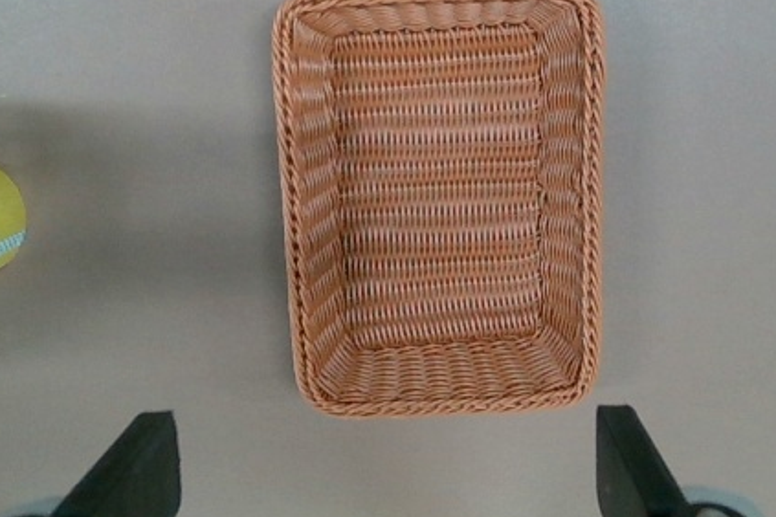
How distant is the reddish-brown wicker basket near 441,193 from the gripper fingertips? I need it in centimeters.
44.2 cm
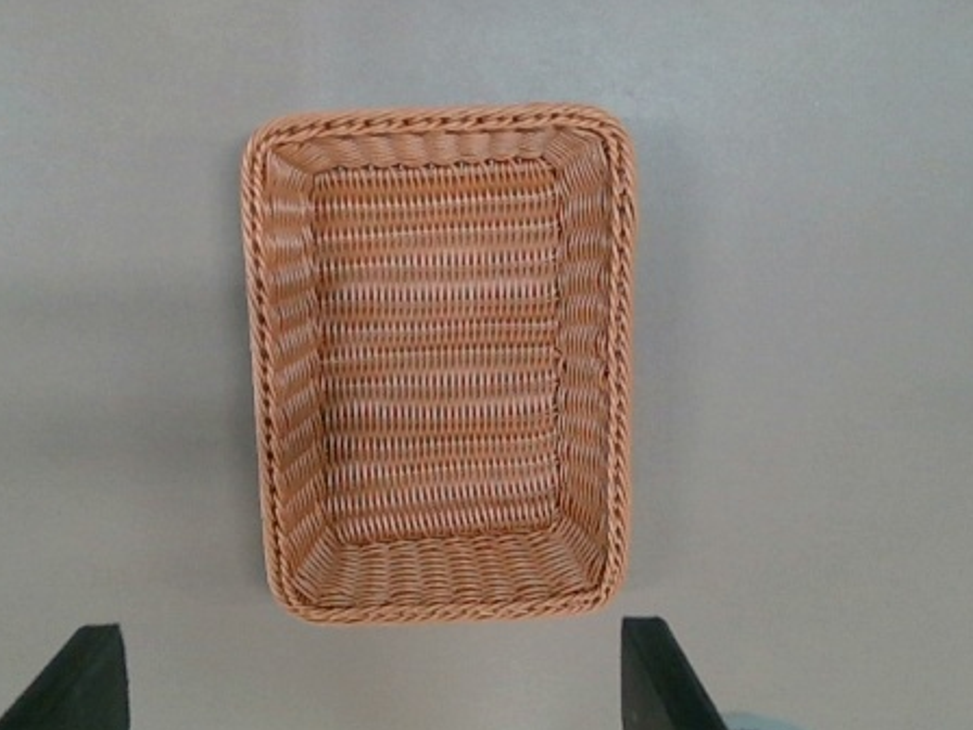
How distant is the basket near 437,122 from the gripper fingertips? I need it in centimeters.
40.2 cm
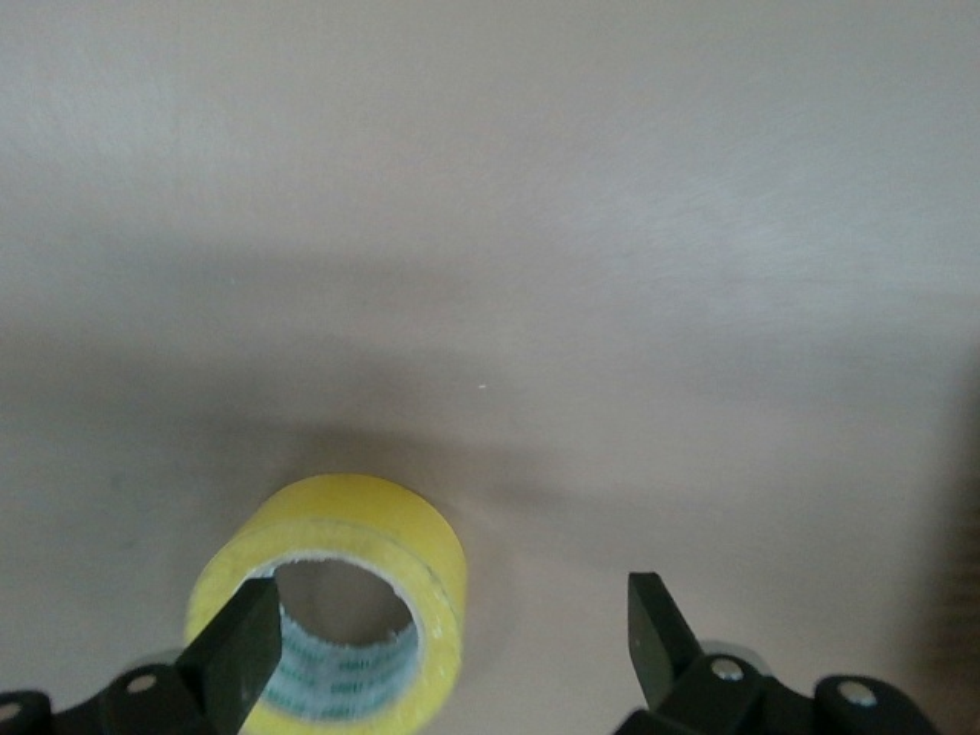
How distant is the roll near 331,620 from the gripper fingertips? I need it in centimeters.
15.6 cm
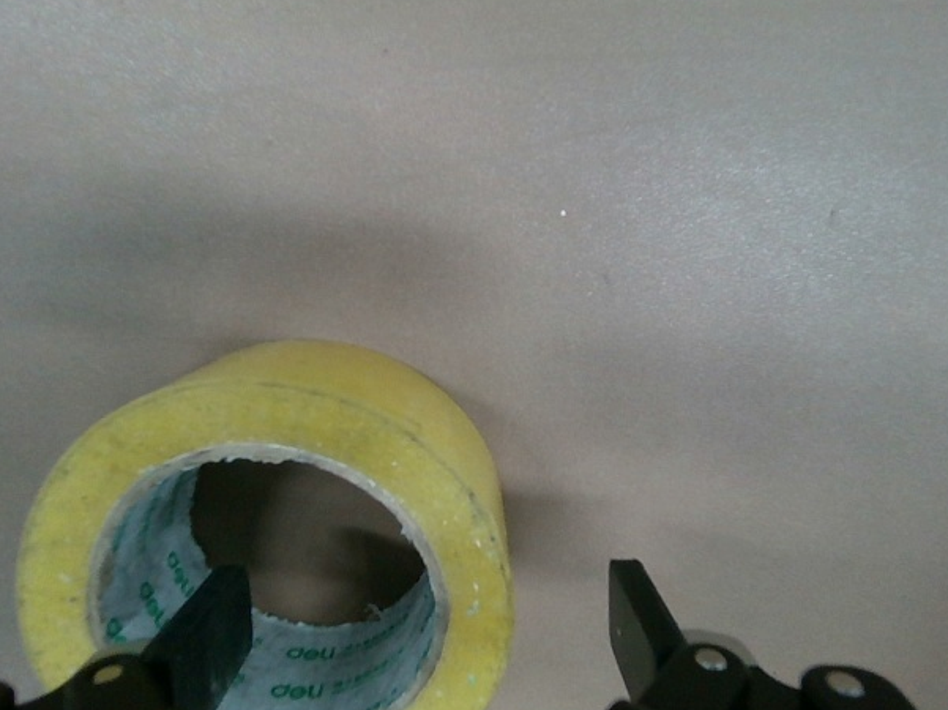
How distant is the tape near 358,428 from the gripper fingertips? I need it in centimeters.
5.8 cm
